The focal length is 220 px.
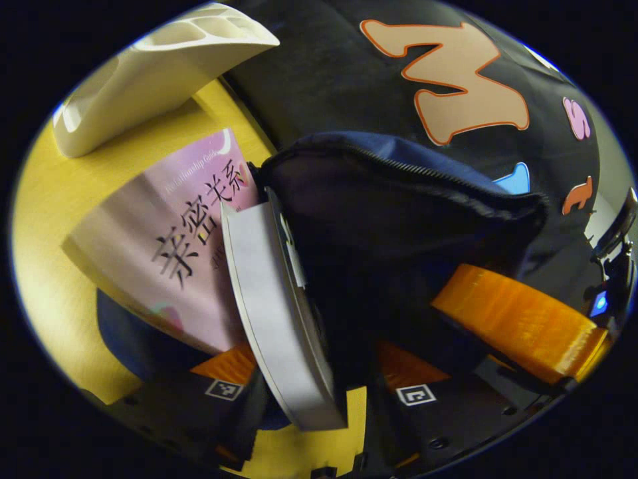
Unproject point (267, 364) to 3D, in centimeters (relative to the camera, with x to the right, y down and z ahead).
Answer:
(-2.4, 6.4, 7.9)

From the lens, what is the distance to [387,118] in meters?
0.337

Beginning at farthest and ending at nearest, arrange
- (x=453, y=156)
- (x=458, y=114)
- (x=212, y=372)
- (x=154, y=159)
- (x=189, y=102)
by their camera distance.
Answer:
(x=453, y=156), (x=458, y=114), (x=189, y=102), (x=154, y=159), (x=212, y=372)

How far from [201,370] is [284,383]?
0.130 ft

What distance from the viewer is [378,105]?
1.042ft

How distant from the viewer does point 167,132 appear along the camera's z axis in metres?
0.181

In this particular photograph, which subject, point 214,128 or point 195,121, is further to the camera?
point 214,128

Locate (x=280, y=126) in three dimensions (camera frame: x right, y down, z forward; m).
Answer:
(-0.083, -0.270, 0.384)

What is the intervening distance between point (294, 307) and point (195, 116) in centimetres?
33.7

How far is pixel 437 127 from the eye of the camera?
1.077 ft

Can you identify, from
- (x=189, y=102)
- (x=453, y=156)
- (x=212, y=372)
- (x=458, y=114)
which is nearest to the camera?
(x=212, y=372)

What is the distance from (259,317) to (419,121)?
451 millimetres

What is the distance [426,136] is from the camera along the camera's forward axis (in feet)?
1.158

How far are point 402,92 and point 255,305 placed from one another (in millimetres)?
436

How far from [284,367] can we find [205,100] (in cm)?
42.7

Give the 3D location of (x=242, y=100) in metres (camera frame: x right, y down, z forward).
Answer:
(-0.166, -0.340, 0.344)

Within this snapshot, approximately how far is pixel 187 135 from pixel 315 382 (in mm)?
324

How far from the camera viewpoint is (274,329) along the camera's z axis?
86 mm

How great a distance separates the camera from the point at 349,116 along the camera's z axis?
347mm

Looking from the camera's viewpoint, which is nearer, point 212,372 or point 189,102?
point 212,372

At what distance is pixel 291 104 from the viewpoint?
0.337 meters

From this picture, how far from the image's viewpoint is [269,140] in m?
0.424

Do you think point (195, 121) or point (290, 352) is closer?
point (290, 352)
